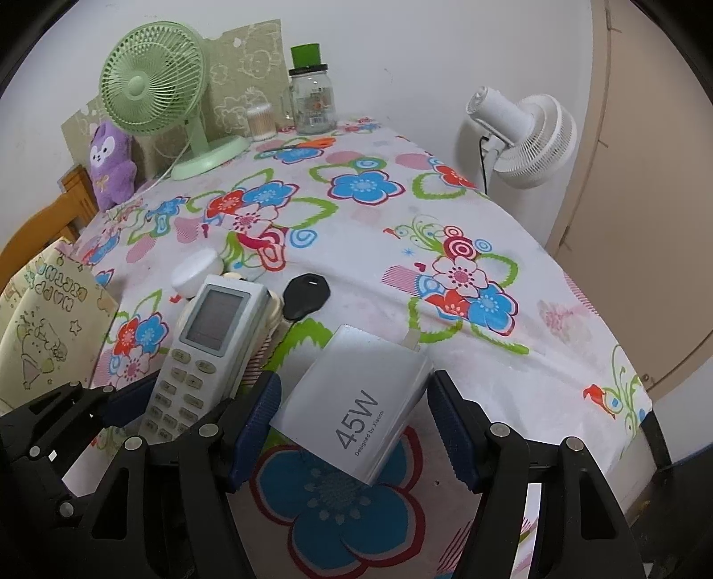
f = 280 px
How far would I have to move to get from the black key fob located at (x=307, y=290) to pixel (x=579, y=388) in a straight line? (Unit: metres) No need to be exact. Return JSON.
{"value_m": 0.19}
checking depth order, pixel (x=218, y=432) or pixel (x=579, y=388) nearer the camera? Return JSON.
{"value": "pixel (x=218, y=432)"}
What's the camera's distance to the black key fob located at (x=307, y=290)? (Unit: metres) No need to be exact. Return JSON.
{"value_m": 0.18}
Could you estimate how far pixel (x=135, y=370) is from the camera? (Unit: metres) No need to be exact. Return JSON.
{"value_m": 0.15}
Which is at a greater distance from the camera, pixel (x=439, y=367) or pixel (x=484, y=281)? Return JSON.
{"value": "pixel (x=484, y=281)"}
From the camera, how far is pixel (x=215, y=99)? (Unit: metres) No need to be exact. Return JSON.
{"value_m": 0.42}
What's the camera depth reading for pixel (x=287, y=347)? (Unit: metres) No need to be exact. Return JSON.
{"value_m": 0.16}
